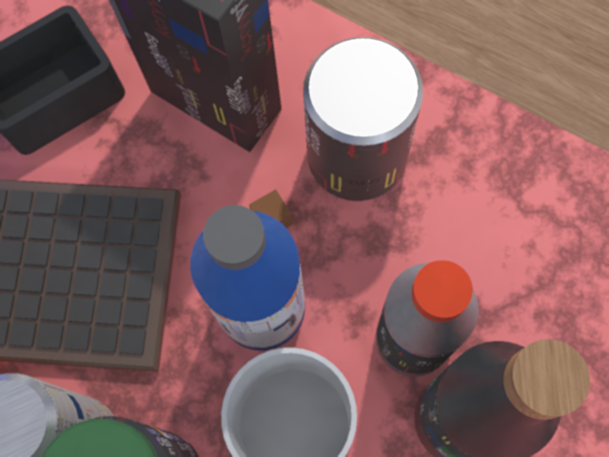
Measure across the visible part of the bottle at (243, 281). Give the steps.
Real size: about 5.8 cm
Endpoints: (208, 306), (296, 245)
Size in pixels = sqrt((296 - 208)^2 + (306 - 245)^2) = 107 px
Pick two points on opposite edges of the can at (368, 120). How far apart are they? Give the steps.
Real size: about 7.1 cm
Endpoints: (304, 104), (413, 132)
Size in pixels = sqrt((413 - 304)^2 + (132 - 104)^2) = 113 px
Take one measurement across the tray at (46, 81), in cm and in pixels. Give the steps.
Real size: about 7.9 cm
Endpoints: (17, 32), (74, 128)
Size in pixels = sqrt((74 - 17)^2 + (128 - 32)^2) = 112 px
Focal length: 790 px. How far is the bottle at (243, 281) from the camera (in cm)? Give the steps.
Distance = focal length * real size / size in pixels = 790 * 5.8 / 107 = 42.8 cm
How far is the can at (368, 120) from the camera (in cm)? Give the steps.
Distance = focal length * real size / size in pixels = 790 * 7.1 / 113 = 49.6 cm
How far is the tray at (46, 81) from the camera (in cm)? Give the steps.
Distance = focal length * real size / size in pixels = 790 * 7.9 / 112 = 55.7 cm
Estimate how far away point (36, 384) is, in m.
0.42
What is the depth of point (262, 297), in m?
0.42
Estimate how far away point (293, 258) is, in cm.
43.6
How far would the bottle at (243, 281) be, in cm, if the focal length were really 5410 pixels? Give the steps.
Distance = focal length * real size / size in pixels = 5410 * 5.8 / 107 = 293.3 cm
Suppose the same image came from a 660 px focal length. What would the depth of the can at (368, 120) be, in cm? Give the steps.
Distance = focal length * real size / size in pixels = 660 * 7.1 / 113 = 41.5 cm
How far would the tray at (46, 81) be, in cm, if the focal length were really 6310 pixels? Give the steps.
Distance = focal length * real size / size in pixels = 6310 * 7.9 / 112 = 445.1 cm
